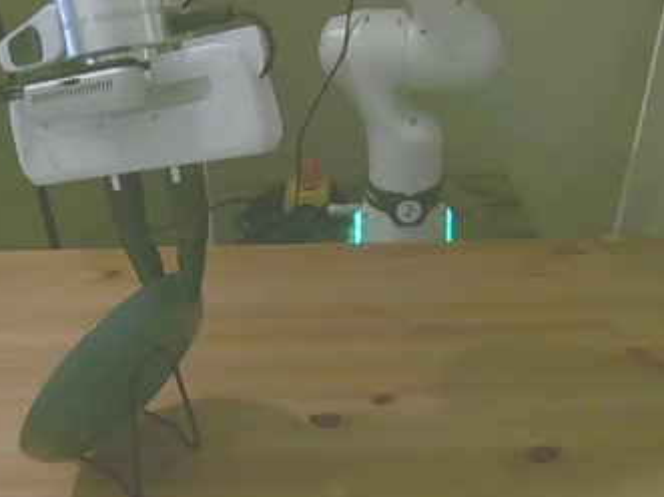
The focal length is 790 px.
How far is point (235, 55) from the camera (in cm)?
49.5
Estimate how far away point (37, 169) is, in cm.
57.7
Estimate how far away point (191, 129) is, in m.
0.521
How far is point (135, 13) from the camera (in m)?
0.498
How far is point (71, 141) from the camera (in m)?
0.558
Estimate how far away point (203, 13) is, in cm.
50.9
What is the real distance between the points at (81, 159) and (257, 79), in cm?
14.4
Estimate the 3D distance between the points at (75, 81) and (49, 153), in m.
0.059
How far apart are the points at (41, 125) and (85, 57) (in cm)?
6.9
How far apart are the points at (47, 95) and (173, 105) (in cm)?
10.1
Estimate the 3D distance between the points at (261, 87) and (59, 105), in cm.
15.2
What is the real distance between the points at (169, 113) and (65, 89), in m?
0.082
